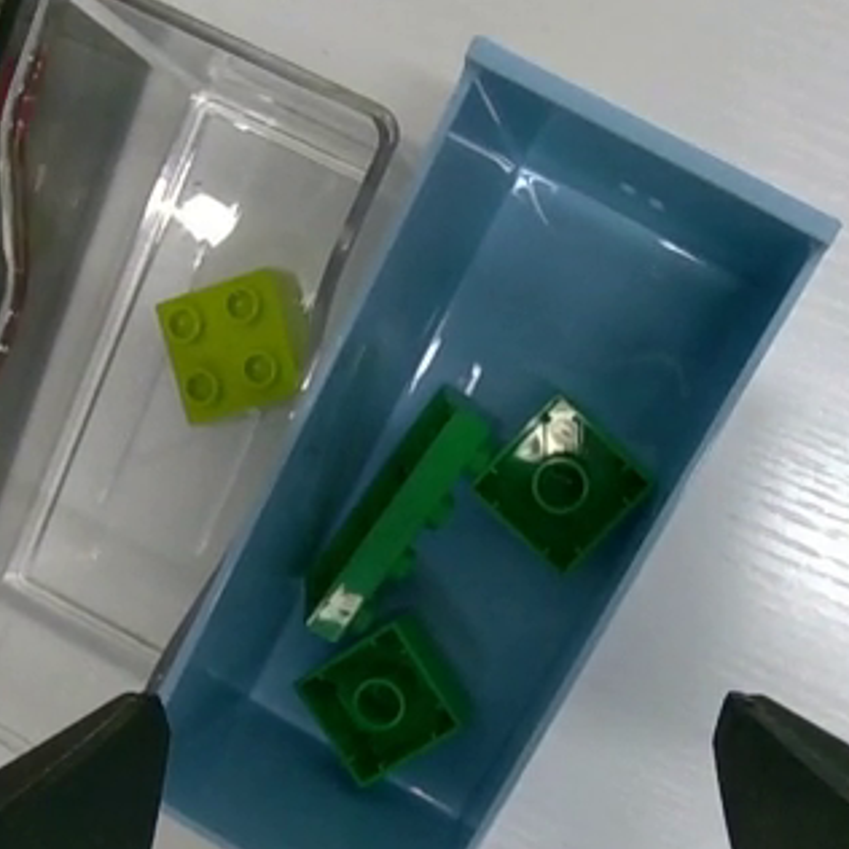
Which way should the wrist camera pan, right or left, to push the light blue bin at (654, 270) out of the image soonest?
left
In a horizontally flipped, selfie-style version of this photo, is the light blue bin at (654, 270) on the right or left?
left
